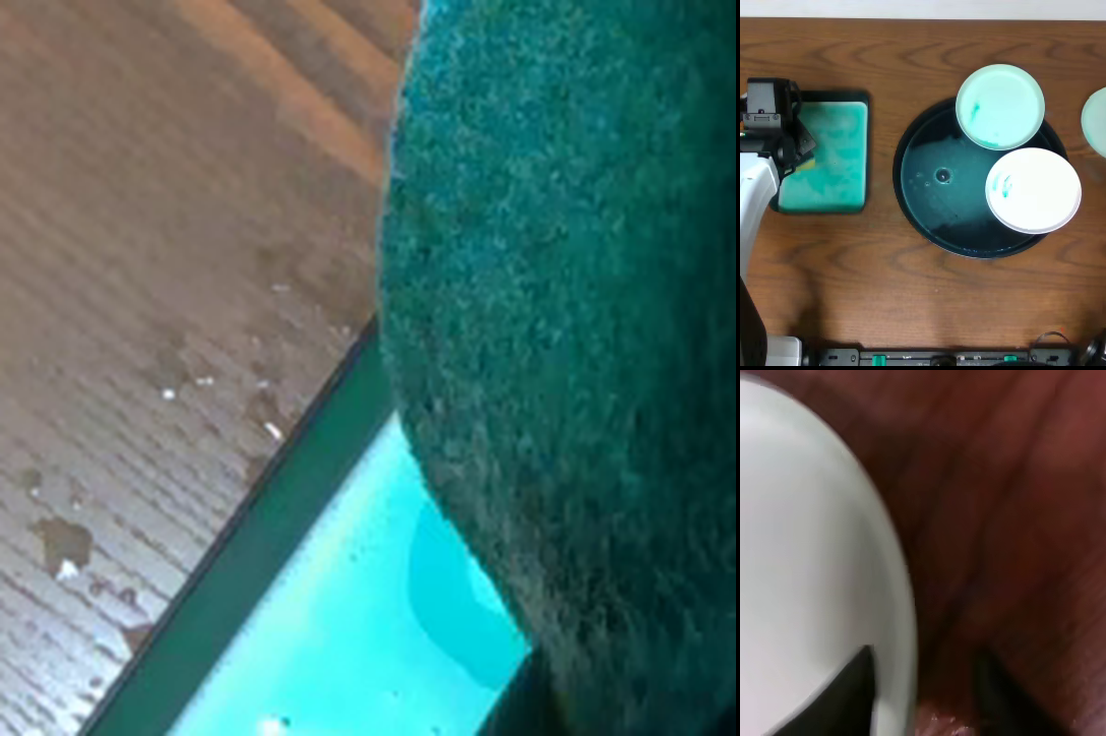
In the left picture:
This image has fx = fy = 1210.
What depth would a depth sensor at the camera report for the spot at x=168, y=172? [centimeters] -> 21.6cm
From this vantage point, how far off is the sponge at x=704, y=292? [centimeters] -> 8.1cm
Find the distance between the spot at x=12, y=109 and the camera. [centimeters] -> 21.9cm
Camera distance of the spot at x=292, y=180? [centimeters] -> 21.4cm
